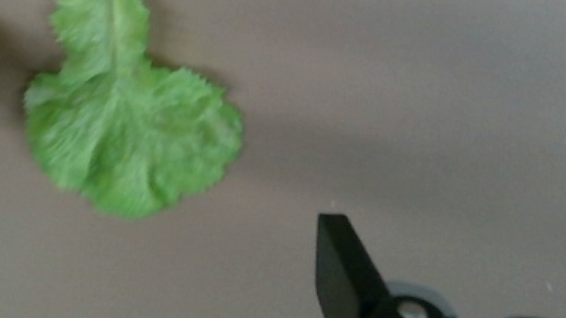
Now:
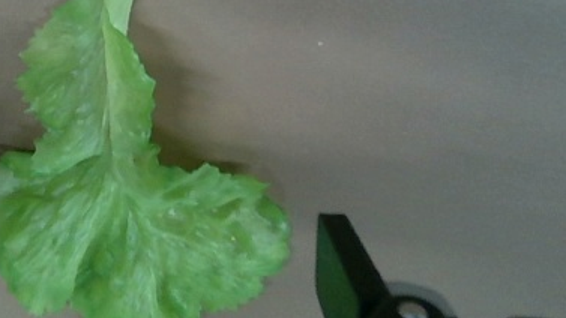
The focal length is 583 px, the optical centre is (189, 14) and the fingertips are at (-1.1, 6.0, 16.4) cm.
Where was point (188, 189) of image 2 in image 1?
[170, 87]
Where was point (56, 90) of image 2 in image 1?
[77, 25]
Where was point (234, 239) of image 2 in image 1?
[203, 132]
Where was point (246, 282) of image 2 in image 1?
[212, 168]
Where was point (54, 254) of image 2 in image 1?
[74, 144]
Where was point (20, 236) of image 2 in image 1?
[50, 130]
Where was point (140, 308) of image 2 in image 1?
[135, 186]
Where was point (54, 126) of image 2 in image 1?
[75, 51]
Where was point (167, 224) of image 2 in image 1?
[154, 125]
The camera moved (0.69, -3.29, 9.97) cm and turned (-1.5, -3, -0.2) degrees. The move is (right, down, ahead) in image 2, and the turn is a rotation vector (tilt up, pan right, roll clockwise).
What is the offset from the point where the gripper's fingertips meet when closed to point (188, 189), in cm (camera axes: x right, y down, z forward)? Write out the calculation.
Match in image 1: (170, 87)
Lens distortion: small
Corrected for the turn = (170, 87) rotated by (1.5, 3, 0.2) degrees = (200, 72)
Disparity in y = 72 - 189 = -117 px
Pixels from centre = 72 - 14 = 58 px
Depth = (focal length * move down - pixels from centre * move ahead) / disparity = (583 * (-3.29) - 58 * 9.97) / (-117) = (-1918.07 - 578.26) / (-117) = -2496.33 / (-117) = 21.3 cm
Right of the camera = (x - centre x) * depth / focal length = (188 - 189) * 21.3 / 583 = 0.0 cm
Down from the camera = (y - centre y) * depth / focal length = (189 - 14) * 21.3 / 583 = 6.4 cm
From the fingertips = (right, down, depth) - fingertips = (0.0, 6.4, 21.3) - (-1.1, 6.0, 16.4) = (1.1, 0.4, 4.9) cm
Is that point where the fingertips would close? no
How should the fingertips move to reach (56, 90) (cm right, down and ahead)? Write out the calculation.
Match in image 1: (77, 25)
Lens distortion: small
Corrected for the turn = (77, 25) rotated by (1.5, 3, 0.2) degrees = (108, 9)
Disparity in y = 9 - 90 = -81 px
Pixels from centre = 9 - 14 = -5 px
Depth = (focal length * move down - pixels from centre * move ahead) / disparity = (583 * (-3.29) - (-5) * 9.97) / (-81) = (-1918.07 - (-49.85)) / (-81) = -1868.22 / (-81) = 23.1 cm
Right of the camera = (x - centre x) * depth / focal length = (56 - 189) * 23.1 / 583 = -5.3 cm
Down from the camera = (y - centre y) * depth / focal length = (90 - 14) * 23.1 / 583 = 3.0 cm
From the fingertips = (right, down, depth) - fingertips = (-5.3, 3.0, 23.1) - (-1.1, 6.0, 16.4) = (-4.2, -3.0, 6.7) cm
Is that point where the fingertips would close? no
